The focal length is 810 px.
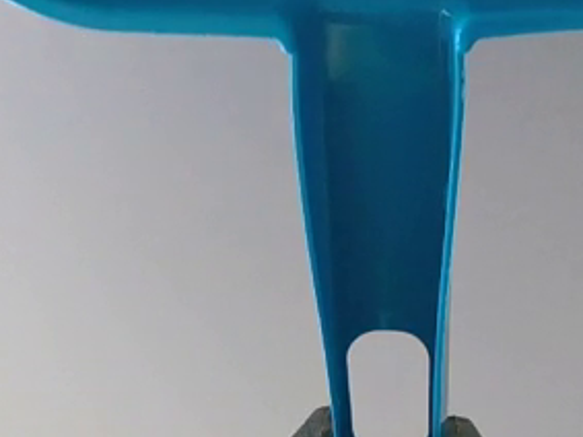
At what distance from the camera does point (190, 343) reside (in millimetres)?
286

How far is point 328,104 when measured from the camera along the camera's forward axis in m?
0.11

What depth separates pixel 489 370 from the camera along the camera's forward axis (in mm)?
282

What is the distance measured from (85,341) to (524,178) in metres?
0.16

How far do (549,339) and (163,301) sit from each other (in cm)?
13.5

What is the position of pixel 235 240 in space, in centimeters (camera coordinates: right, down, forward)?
(-1.7, 0.8, 27.2)

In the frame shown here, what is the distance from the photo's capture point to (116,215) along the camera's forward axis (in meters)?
0.27

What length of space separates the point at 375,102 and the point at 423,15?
0.040ft

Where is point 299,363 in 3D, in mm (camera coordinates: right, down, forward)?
(3, 53, 293)

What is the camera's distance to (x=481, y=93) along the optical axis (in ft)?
0.80

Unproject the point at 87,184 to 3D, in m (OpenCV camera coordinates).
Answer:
(-0.061, -0.009, 0.264)

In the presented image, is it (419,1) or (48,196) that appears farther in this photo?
(48,196)

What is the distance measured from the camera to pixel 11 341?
0.28 meters

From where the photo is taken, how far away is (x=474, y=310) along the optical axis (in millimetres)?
272

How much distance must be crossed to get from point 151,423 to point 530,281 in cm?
14.5

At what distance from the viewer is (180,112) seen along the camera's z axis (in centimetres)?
25.5

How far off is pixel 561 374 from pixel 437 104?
209mm

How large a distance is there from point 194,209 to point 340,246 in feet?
0.53

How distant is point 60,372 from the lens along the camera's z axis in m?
0.29
